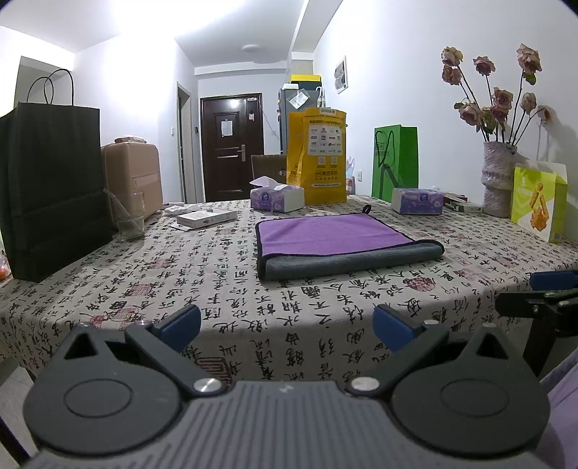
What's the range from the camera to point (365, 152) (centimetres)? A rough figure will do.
210

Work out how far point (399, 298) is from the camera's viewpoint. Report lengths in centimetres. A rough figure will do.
29

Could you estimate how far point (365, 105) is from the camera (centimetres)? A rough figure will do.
193

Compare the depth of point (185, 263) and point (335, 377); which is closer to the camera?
point (335, 377)

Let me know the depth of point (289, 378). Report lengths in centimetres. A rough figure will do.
27

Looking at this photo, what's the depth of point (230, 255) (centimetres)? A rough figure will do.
45

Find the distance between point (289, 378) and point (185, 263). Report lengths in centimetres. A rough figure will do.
25

